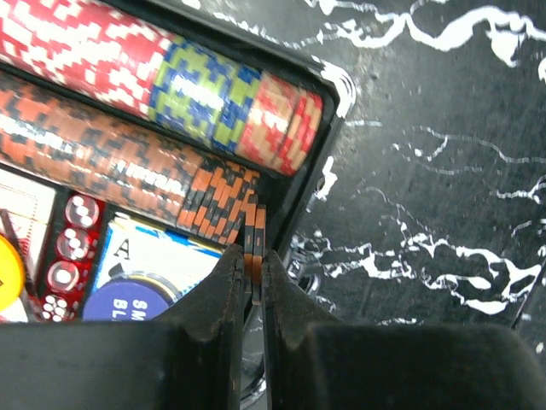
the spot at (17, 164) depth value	6.2 in
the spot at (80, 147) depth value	6.1 in
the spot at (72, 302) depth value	7.7 in
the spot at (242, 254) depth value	5.0 in
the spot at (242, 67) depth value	6.2 in
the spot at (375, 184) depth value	8.5 in
